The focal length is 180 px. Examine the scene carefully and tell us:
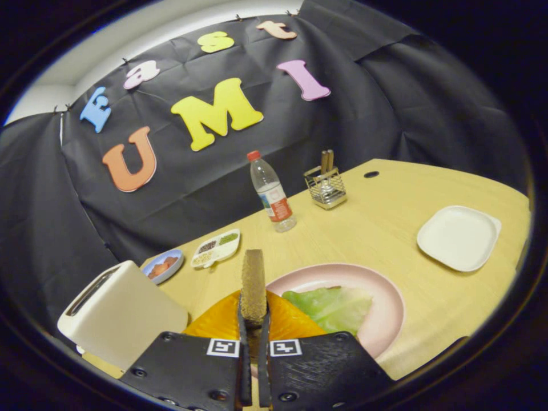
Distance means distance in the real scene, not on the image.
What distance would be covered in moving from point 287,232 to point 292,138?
0.521 metres

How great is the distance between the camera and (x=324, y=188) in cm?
47.3

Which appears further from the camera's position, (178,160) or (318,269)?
(178,160)

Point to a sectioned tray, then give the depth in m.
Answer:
(216,249), 0.486 m

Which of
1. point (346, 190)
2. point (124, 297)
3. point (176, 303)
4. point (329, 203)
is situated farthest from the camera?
point (346, 190)

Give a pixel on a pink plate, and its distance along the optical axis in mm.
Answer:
[386, 297], 154 mm

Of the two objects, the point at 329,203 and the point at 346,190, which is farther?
the point at 346,190

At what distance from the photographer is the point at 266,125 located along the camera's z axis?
0.743 metres

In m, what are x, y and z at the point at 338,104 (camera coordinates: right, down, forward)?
(0.331, -0.578, 0.741)

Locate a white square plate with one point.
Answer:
(459,236)

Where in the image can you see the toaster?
(121, 311)

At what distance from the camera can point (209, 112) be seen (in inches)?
27.12

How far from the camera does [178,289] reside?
0.363 meters

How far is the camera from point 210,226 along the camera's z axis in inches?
31.45

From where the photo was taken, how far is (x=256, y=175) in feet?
1.377

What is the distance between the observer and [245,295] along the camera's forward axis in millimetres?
103

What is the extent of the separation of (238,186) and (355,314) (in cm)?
72.2

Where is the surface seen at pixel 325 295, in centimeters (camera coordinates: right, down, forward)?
(5.8, 11.4, 17.5)

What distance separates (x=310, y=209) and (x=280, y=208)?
14.5cm

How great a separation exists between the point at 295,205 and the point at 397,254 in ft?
1.448

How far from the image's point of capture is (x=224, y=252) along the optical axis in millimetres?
452

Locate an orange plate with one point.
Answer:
(289, 322)
